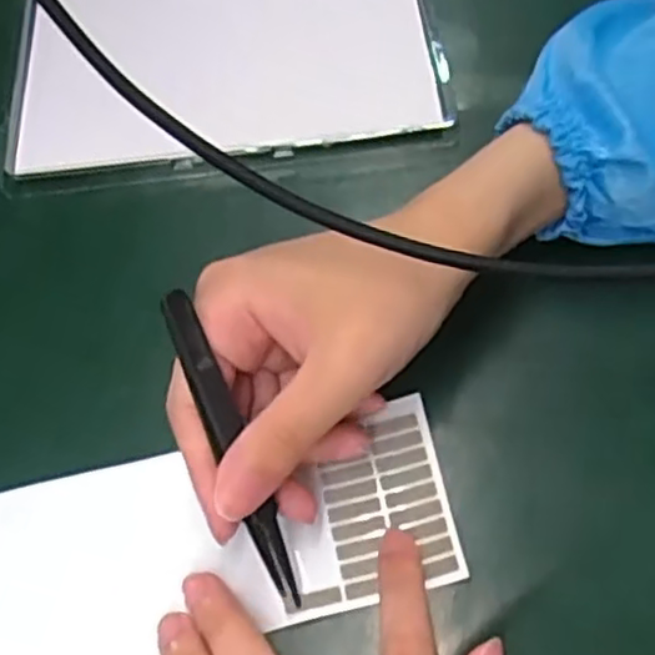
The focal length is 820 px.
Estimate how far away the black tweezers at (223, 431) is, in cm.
27.1
